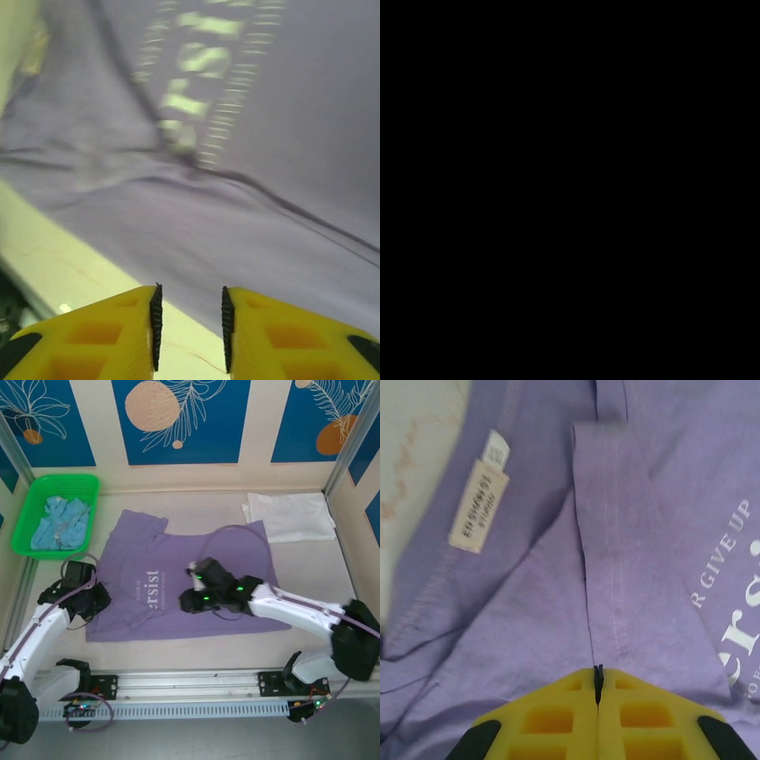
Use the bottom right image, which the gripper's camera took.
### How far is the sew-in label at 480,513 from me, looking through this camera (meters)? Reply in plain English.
From the viewpoint of this photo, the sew-in label at 480,513 is 0.147 meters away.

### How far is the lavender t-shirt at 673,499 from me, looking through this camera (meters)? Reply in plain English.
From the viewpoint of this photo, the lavender t-shirt at 673,499 is 0.181 meters away.

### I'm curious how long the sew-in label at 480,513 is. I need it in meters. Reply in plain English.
In the real world, the longest dimension of the sew-in label at 480,513 is about 0.041 meters.

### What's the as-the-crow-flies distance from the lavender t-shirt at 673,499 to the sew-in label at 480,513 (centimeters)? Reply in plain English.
The direct distance between the lavender t-shirt at 673,499 and the sew-in label at 480,513 works out to 10.7 centimeters.

